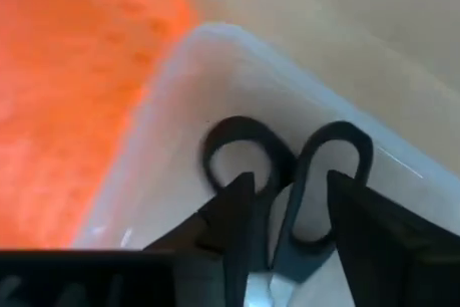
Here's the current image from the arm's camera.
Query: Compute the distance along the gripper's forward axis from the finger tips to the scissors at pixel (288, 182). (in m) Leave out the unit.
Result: 0.022
